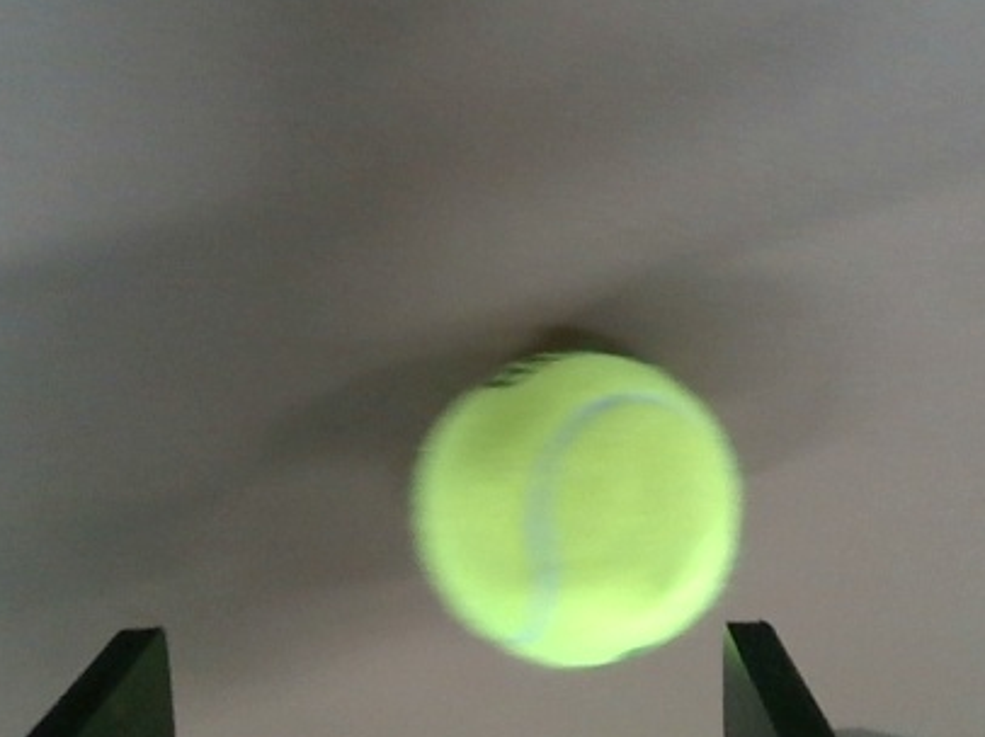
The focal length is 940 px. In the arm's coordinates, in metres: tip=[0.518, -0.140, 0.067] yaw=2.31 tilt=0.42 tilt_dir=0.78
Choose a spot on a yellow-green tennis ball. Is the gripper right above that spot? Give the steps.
Yellow-green tennis ball: pixel (578, 481)
Spot straight below the gripper: (452, 510)
Error right in the picture ≈ 0.025 m
Error up in the picture ≈ 0.010 m
Picture right, in the arm's axes = (cos(yaw), sin(yaw)) = (cos(2.31), sin(2.31)) = (-0.674, 0.739)
Picture up, in the arm's axes = (-sin(yaw), cos(yaw)) = (-0.739, -0.674)
Move = error right × picture right + error up × picture up = 0.025 × (-0.674, 0.739) + 0.010 × (-0.739, -0.674) = (-0.024, 0.012) m
Target = tip + move = (0.518, -0.140) + (-0.024, 0.012) = (0.494, -0.128) m
Distance to move = √((-0.024)² + 0.012²) = 0.027 m
Lined up (within 0.02 m)? 0.027 ≥ 0.02, so no
